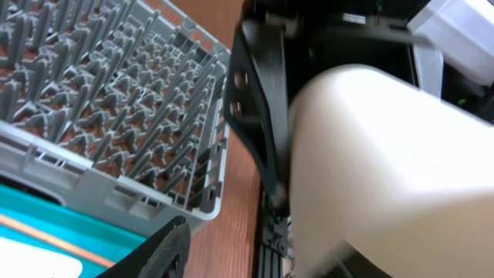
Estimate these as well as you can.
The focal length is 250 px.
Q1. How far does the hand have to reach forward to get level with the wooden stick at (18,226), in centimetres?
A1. 12.8 cm along the approach axis.

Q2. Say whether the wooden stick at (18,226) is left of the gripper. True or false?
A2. True.

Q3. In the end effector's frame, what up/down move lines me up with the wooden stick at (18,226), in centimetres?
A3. It's 12.9 cm down.

